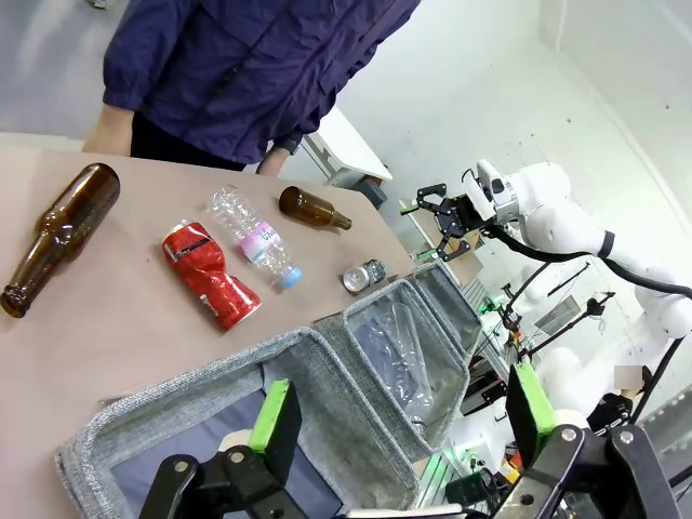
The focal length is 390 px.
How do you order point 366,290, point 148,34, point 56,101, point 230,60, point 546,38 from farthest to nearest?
point 546,38 > point 56,101 > point 366,290 > point 230,60 > point 148,34

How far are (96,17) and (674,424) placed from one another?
19.929 ft

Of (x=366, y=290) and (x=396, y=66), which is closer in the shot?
(x=366, y=290)

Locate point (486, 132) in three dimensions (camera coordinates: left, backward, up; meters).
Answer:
(-1.325, -3.583, 1.479)

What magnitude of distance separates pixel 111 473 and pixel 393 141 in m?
4.067

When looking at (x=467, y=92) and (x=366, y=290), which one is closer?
(x=366, y=290)

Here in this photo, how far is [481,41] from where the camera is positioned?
2962 mm

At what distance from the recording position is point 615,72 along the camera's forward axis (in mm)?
2437

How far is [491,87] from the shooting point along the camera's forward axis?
3.490m

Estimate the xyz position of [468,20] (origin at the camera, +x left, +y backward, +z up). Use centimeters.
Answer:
(-94.9, -264.3, 215.0)

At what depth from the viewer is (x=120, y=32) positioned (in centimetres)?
40.0

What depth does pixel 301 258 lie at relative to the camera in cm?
65.5

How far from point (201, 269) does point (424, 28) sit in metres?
3.005

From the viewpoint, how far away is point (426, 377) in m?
0.708

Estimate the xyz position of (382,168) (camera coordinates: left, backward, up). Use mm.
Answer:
(-132, -1771, 523)

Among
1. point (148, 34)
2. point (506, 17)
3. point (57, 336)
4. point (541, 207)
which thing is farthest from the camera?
point (506, 17)

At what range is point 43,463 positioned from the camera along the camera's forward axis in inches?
7.56

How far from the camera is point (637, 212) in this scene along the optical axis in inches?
116.38

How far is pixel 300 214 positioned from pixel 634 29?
2872 mm

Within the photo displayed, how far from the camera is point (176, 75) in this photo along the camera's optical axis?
1.690ft

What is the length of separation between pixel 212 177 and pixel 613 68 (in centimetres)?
343.5

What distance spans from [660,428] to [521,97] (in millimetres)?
3479

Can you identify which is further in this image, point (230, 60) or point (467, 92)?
point (467, 92)
